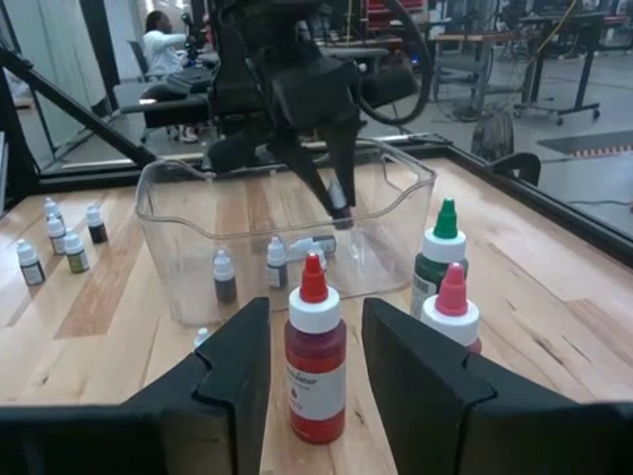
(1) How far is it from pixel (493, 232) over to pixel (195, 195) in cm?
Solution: 33.9
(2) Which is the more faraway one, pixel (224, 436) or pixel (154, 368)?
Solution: pixel (154, 368)
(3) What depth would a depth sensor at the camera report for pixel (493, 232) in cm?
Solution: 51.3
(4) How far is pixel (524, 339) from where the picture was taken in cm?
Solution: 34.8
